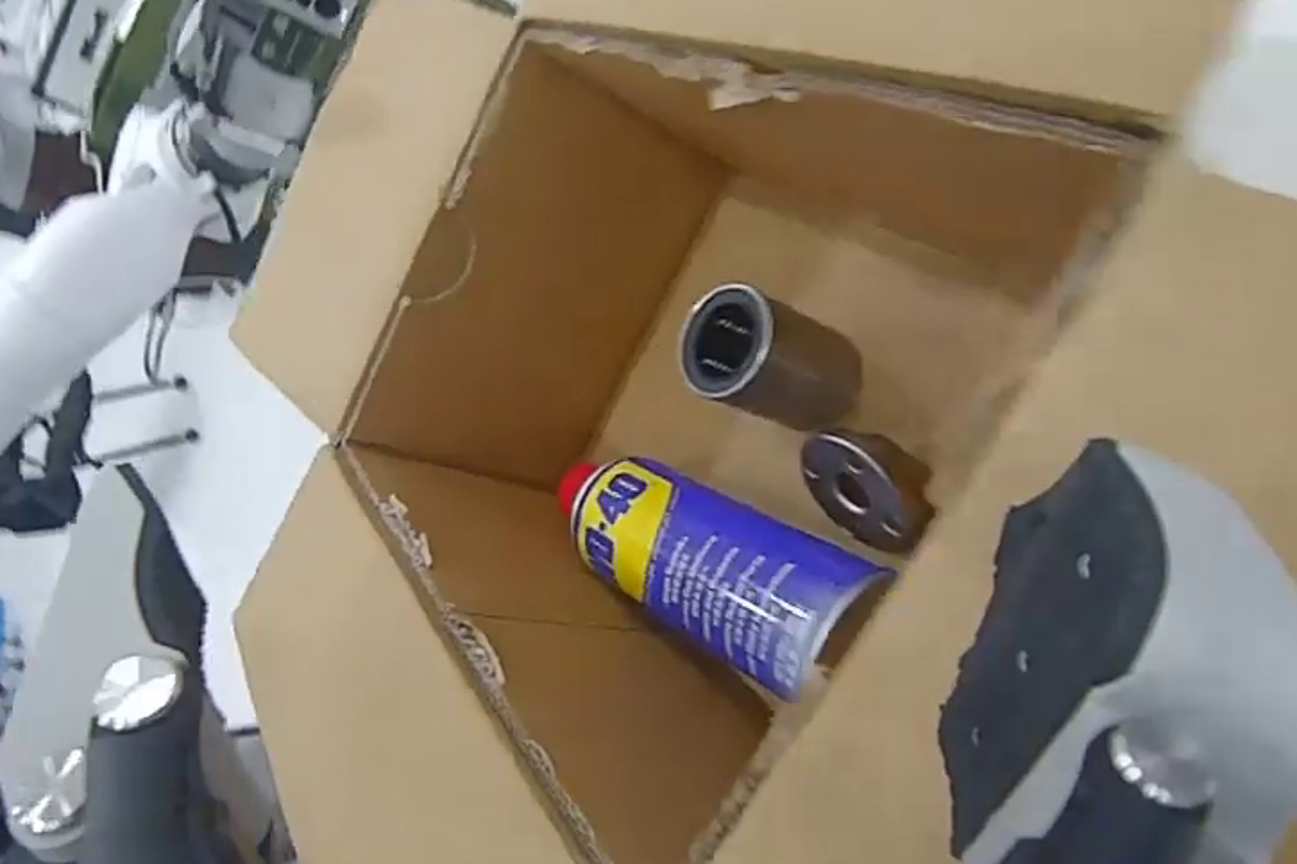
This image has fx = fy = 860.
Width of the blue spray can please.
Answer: approximately 2.5 inches
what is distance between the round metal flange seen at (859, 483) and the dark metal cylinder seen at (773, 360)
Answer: approximately 2.4 inches
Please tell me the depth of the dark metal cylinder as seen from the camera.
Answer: approximately 13.9 inches
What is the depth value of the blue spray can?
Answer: approximately 13.6 inches
